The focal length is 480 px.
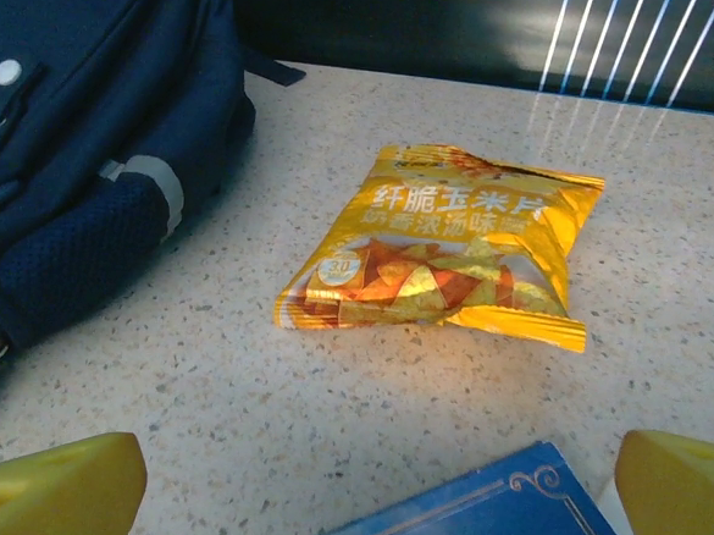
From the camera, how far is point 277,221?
275 mm

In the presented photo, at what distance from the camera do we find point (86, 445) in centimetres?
8.4

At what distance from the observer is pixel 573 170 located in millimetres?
318

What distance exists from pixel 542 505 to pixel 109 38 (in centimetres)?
27.8

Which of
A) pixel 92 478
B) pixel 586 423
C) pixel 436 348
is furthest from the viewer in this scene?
pixel 436 348

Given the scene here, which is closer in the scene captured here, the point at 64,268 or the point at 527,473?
the point at 527,473

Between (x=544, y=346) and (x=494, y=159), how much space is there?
0.514 feet

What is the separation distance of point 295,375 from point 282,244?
83mm

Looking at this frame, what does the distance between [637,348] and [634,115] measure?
0.798 ft

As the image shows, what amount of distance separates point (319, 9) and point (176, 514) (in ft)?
1.357

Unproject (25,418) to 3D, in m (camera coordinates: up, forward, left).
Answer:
(-0.059, 0.188, 0.130)

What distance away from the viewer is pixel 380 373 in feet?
0.671

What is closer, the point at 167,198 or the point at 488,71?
the point at 167,198

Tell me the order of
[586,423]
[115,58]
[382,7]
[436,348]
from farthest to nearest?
[382,7] > [115,58] > [436,348] > [586,423]

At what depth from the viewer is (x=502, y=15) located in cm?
39.5

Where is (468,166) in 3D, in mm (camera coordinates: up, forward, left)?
(56, 264, -62)

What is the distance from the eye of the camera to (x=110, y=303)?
23.0 centimetres

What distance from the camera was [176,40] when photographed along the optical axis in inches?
9.95

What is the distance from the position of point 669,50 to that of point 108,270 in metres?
0.440

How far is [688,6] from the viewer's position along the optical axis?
1.180 feet

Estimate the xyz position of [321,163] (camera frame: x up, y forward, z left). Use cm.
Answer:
(6.9, 31.9, 2.3)

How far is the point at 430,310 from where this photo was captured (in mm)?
204
